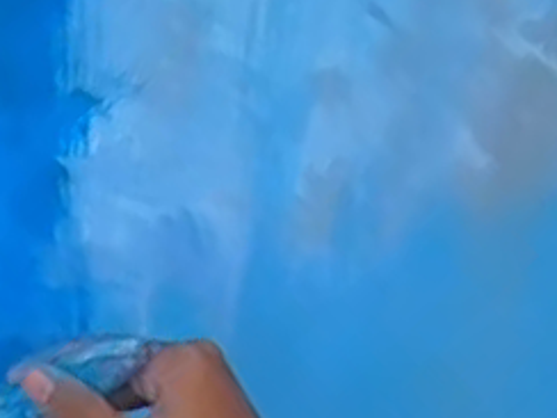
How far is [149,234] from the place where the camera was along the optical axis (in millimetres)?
637

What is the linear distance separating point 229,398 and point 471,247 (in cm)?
18.7

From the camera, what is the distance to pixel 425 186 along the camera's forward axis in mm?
639

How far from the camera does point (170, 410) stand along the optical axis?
1.715ft

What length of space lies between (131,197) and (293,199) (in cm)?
8.1

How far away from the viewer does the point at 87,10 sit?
56.7cm

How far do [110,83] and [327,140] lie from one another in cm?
10.9

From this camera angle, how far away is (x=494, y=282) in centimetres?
68.0

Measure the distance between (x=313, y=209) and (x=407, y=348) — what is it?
11.0 cm

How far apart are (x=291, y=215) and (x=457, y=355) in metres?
0.135

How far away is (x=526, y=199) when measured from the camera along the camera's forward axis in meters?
0.647

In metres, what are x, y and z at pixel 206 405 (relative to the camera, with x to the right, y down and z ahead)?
(-0.030, 0.080, 0.524)

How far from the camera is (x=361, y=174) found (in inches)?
24.94

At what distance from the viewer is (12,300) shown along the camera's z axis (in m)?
0.645

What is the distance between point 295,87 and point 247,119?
0.028 meters

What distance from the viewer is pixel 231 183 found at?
24.69 inches

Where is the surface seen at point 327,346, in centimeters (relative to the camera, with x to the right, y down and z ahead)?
(2.6, 7.4, 69.7)

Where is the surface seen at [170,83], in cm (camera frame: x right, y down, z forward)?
(-5.0, -5.8, 59.2)
